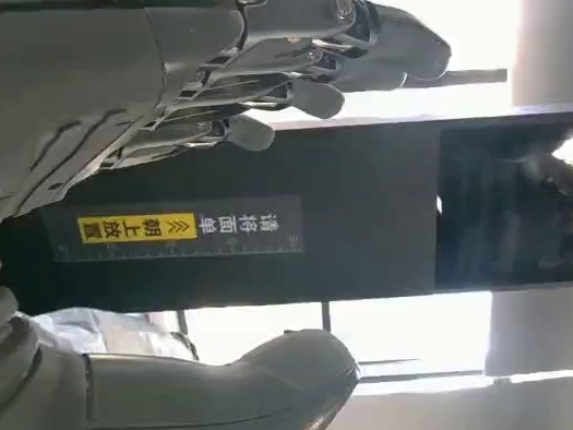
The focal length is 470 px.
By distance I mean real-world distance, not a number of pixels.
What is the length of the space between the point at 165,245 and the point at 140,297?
1.87 inches

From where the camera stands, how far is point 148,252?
346mm

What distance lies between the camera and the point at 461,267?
35.1 cm

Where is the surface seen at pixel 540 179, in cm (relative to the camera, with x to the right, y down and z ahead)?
(18.8, -2.6, 33.4)

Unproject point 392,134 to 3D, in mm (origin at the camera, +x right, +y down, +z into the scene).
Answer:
(74, -55, 324)

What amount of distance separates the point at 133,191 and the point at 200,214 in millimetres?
48

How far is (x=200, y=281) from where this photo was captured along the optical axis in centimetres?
35.2

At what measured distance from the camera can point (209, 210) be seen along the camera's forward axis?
1.104ft

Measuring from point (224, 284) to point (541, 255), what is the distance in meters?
0.25

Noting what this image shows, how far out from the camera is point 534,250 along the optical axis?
349 mm

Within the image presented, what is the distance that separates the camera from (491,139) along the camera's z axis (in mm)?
326

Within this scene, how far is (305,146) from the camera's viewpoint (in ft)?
1.07

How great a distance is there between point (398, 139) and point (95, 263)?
235 mm

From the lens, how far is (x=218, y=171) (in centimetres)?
32.9

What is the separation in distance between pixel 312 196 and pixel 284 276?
65 mm

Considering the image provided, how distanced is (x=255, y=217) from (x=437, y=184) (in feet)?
0.43

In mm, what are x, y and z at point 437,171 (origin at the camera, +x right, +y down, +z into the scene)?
(108, -31, 331)

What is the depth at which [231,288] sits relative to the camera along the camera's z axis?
354 millimetres
